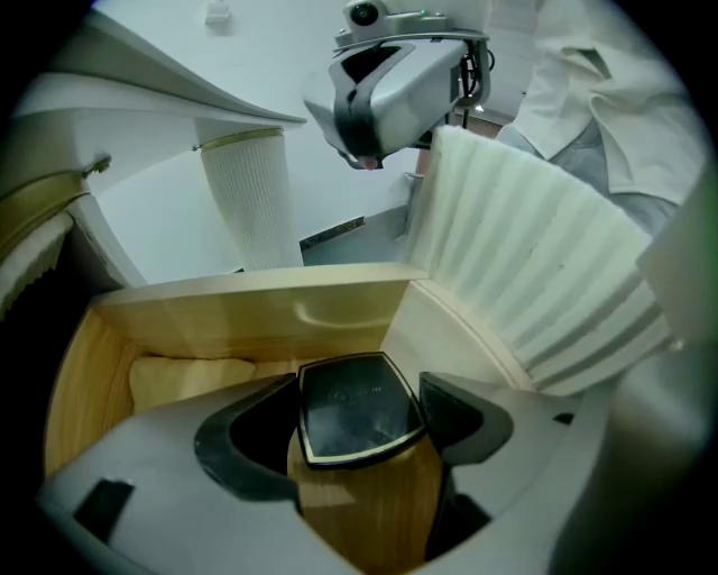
Operator: At what distance from the camera does the spot at pixel (282,146) appear, in inches?
Robot: 15.9 in
Operator: What's the 3D distance the spot at pixel (218,190) to the spot at pixel (358,254), in inches?
Robot: 35.4 in
Operator: need distance the spot at pixel (405,190) to the spot at pixel (264,252)
Report lengths in inches.
Robot: 50.9 in
Operator: At what distance from the camera does the spot at pixel (218,190) appear, in inches?
Robot: 15.3 in
Operator: From the camera's point of view, is the spot at pixel (358,254) more than 90 in away? Return a boolean.
Robot: False
Operator: When you look at this photo, can you tell me which of the two, the spot at pixel (248,263) or the spot at pixel (346,207), is positioned farther away from the camera that took it?
Robot: The spot at pixel (346,207)
Operator: How far is the spot at pixel (346,207) to the spot at pixel (282,146), in inches?
Robot: 29.4 in
Operator: which one is more distant the spot at pixel (405,190) or the spot at pixel (264,252)
Robot: The spot at pixel (405,190)
